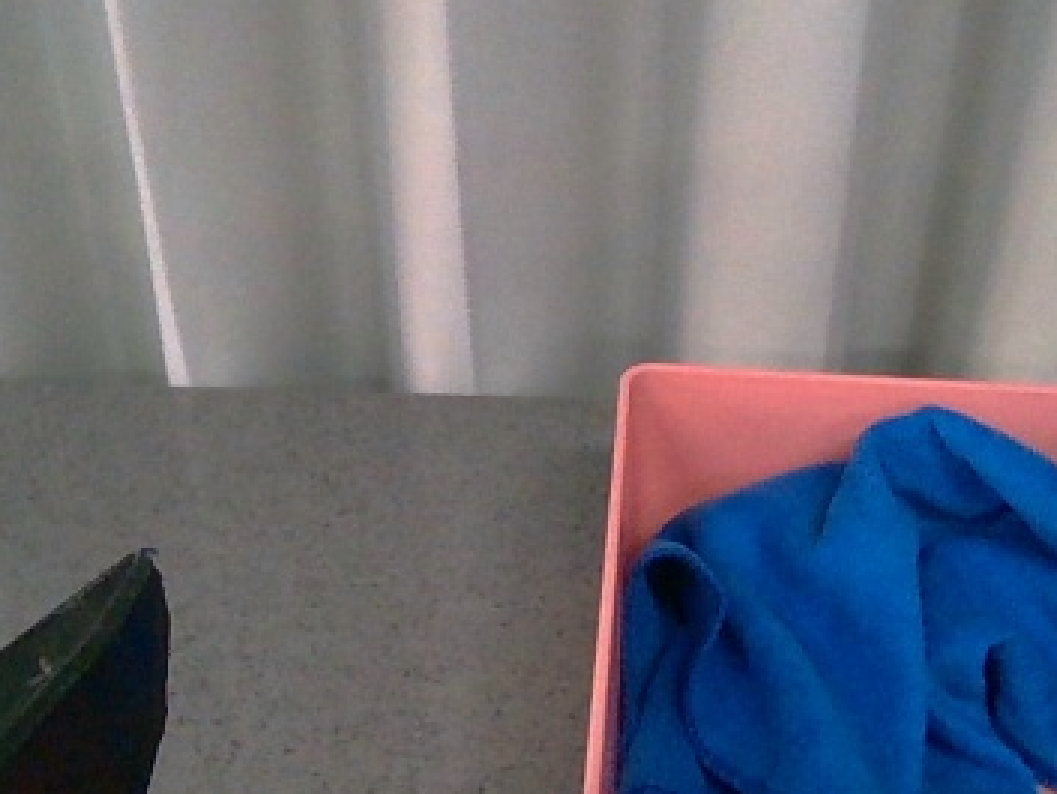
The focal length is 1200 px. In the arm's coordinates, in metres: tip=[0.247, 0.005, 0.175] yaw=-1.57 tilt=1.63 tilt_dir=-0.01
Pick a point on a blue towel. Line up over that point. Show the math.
Blue towel: pixel (920, 639)
Spot straight below the gripper: below the picture
Offset right in the picture ≈ 0.122 m
Offset up in the picture ≈ 0.251 m
Picture right, in the arm's axes = (cos(yaw), sin(yaw)) = (cos(-1.57), sin(-1.57)) = (0.001, -1.000)
Picture up, in the arm's axes = (-sin(yaw), cos(yaw)) = (1.000, 0.001)
Move = offset right * picture right + offset up * picture up = 0.122 * (0.001, -1.000) + 0.251 * (1.000, 0.001) = (0.251, -0.122) m
New position = tip + move = (0.247, 0.005) + (0.251, -0.122) = (0.498, -0.117) m
Length of the move = sqrt(0.251^2 + (-0.122)^2) = 0.279 m
Lined up before the move (within 0.02 m)? 0.279 >= 0.02, so no
